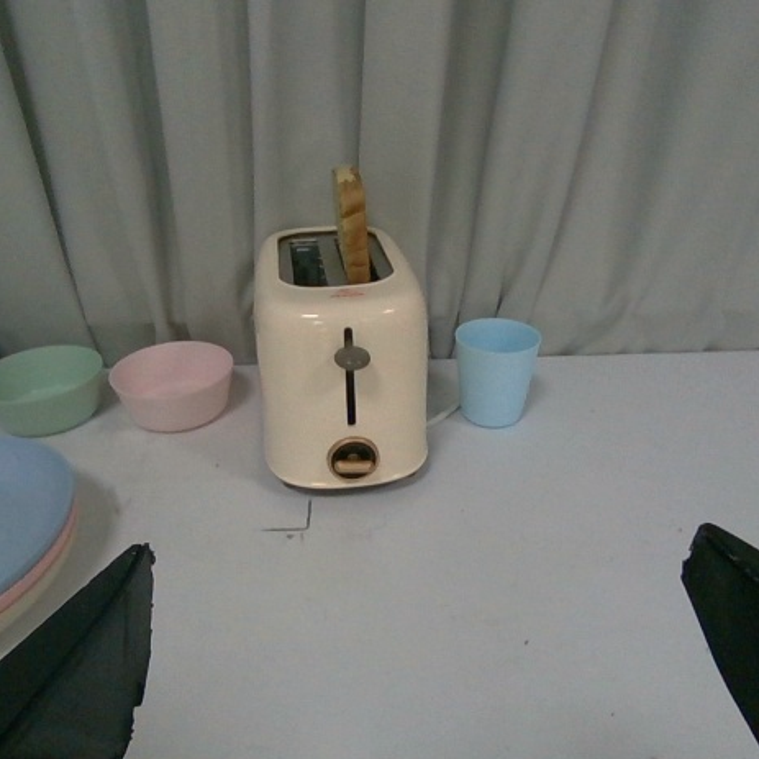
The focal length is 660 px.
1. how far is the cream toaster at (341,345) in front of gripper along the direction its pointing
339 mm
2. How far do I need to slide sideways to line up with the cream toaster at (341,345)?
8 mm to the left
